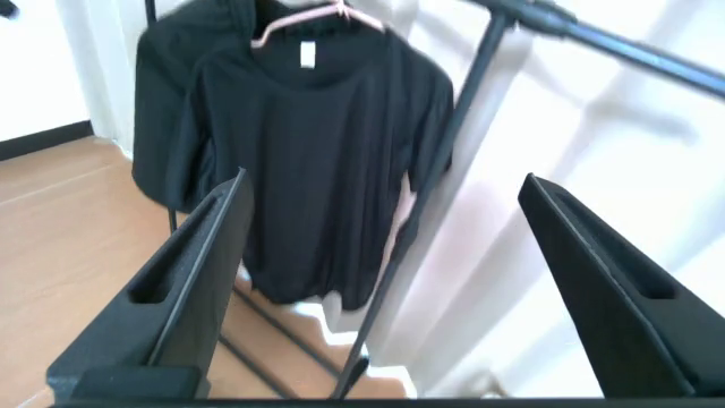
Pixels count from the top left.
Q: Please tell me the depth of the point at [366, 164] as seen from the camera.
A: Roughly 27.3in
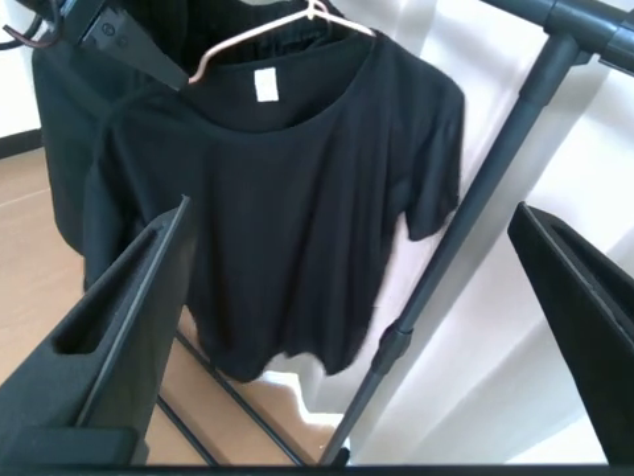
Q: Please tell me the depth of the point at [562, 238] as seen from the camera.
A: Roughly 5.1in
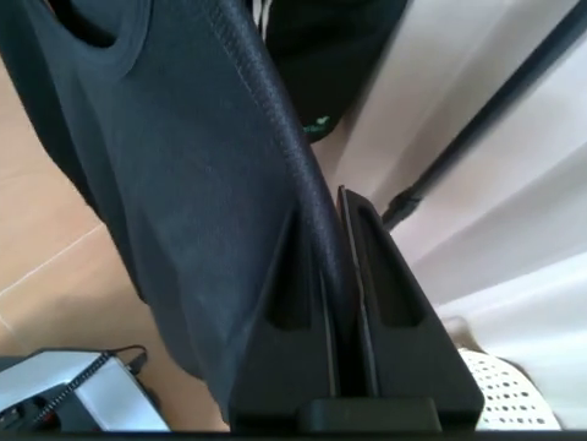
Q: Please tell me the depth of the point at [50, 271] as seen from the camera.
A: Roughly 43.7in
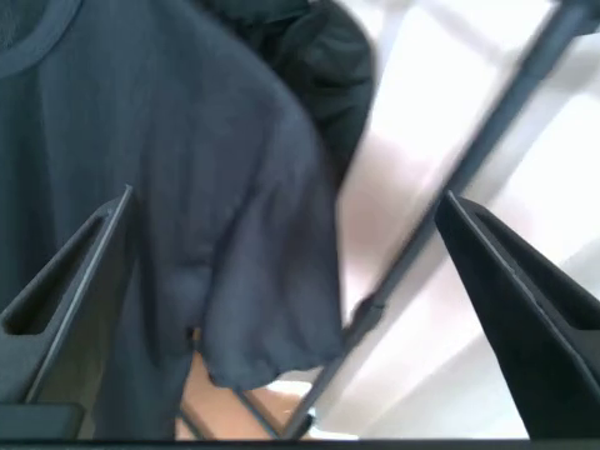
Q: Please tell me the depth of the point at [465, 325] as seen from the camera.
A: Roughly 28.3in
